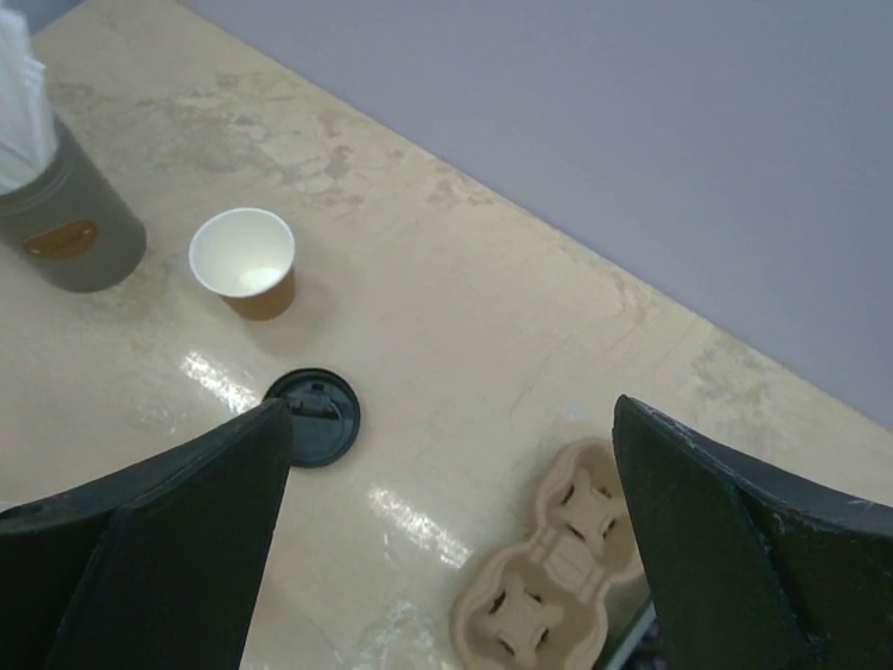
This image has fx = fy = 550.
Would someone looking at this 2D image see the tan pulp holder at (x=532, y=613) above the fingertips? no
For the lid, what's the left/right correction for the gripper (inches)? left: 4.9
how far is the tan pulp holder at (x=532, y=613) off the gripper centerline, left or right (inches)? right: 2.5
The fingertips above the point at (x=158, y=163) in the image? no
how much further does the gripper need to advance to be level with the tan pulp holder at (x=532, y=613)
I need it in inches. 1.4
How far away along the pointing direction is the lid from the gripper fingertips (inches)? 8.1
